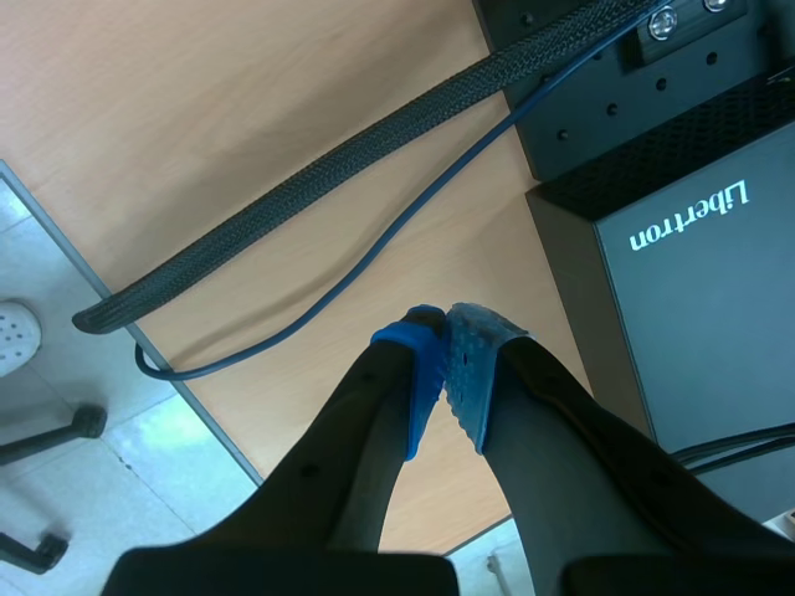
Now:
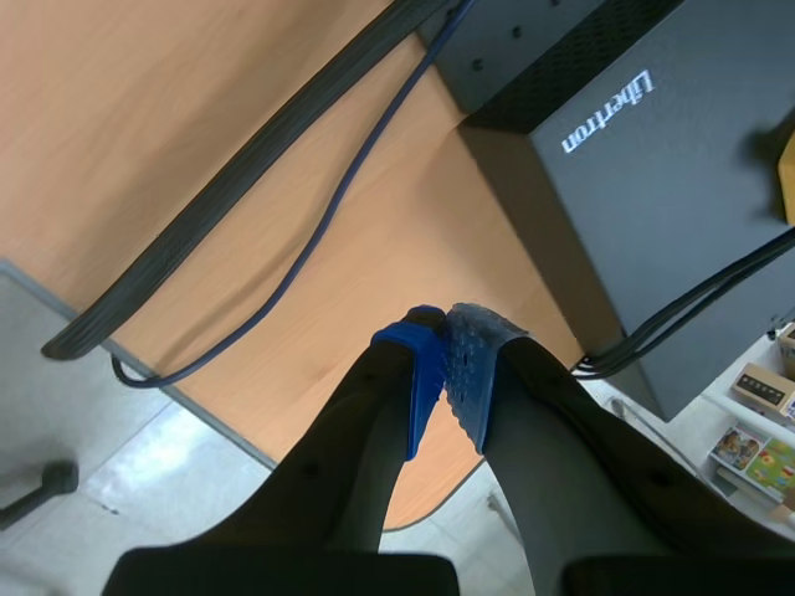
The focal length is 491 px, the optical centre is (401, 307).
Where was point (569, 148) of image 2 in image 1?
[637, 245]
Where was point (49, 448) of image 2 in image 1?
[86, 391]
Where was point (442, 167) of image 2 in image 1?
[502, 229]
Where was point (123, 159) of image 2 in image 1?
[187, 158]
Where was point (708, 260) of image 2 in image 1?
[774, 395]
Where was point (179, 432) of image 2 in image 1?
hidden
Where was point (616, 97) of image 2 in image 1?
[703, 202]
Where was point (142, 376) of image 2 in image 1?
[157, 367]
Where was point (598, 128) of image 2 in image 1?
[674, 231]
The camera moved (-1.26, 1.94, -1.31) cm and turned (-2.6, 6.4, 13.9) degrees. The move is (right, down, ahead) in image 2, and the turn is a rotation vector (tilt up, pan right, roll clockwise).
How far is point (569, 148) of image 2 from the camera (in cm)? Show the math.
In image 1: (637, 245)
Lens distortion: small
Without the rotation = (637, 245) rotated by (2.6, -6.4, -13.9) degrees = (552, 179)
Parallax in y = 179 - 148 = 31 px
Pixels from centre = 179 - 307 = -128 px
Depth = (focal length * move down - pixels from centre * move ahead) / parallax = (491 * 1.94 - (-128) * (-1.31)) / 31 = (952.54 - 167.68) / 31 = 784.86 / 31 = 25.3 cm
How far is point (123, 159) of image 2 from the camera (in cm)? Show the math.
In image 1: (187, 158)
Lens distortion: small
Without the rotation = (187, 158) rotated by (2.6, -6.4, -13.9) degrees = (80, 191)
Parallax in x = 80 - 123 = -43 px
Pixels from centre = 80 - 401 = -321 px
Depth = (focal length * move right - pixels from centre * move ahead) / parallax = (491 * (-1.26) - (-321) * (-1.31)) / (-43) = (-618.66 - 420.51) / (-43) = -1039.17 / (-43) = 24.2 cm
